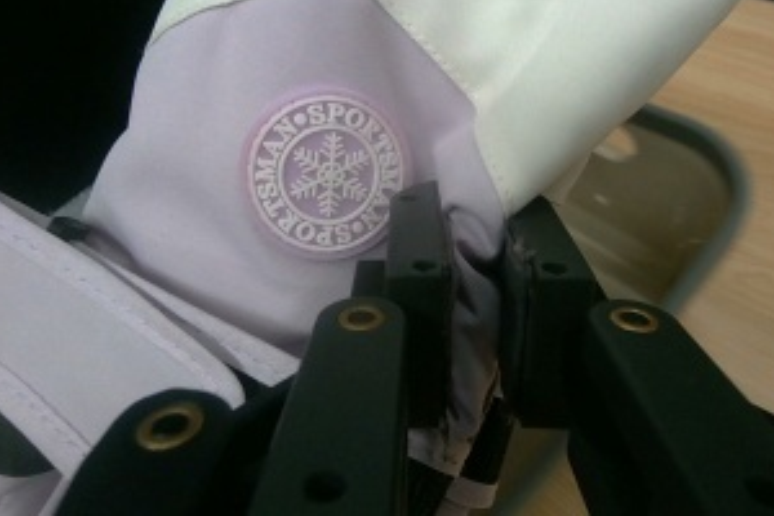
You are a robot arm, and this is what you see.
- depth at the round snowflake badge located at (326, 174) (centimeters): 9.6
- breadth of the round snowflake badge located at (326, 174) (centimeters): 2.5
